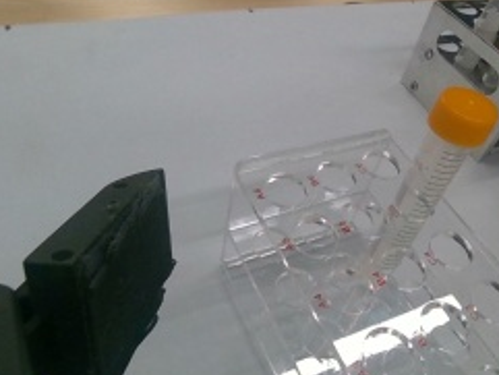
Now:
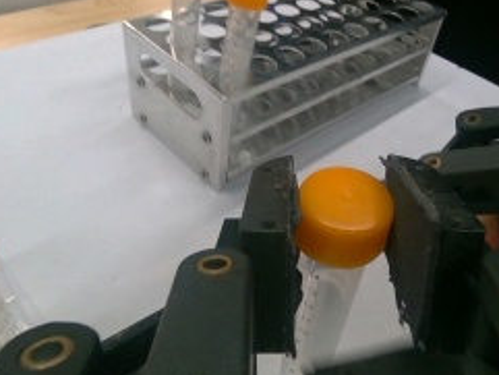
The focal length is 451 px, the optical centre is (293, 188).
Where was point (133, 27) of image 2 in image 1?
[444, 6]
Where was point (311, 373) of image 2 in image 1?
moved
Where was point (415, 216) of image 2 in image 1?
on the gripper
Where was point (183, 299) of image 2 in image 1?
on the gripper
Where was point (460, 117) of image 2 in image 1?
moved
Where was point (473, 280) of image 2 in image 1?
on the gripper
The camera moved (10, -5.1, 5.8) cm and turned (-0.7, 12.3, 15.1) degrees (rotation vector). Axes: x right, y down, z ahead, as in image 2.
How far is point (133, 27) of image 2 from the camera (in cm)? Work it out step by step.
In image 1: (444, 6)
Lens distortion: small
With the camera's turn undone = (444, 6) rotated by (0.7, -12.3, -15.1) degrees = (293, -13)
Disparity in x = 293 - 133 = 160 px
Pixels from centre = 293 - 293 = 0 px
Depth = (focal length * move right - pixels from centre * move ahead) / disparity = (451 * 10 - 0 * 5.8) / 160 = (4510 - 0) / 160 = 4510 / 160 = 28.2 cm
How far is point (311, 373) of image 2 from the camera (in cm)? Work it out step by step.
In image 1: it moved, so can't triangulate
Estimated depth ≈ 10.0 cm
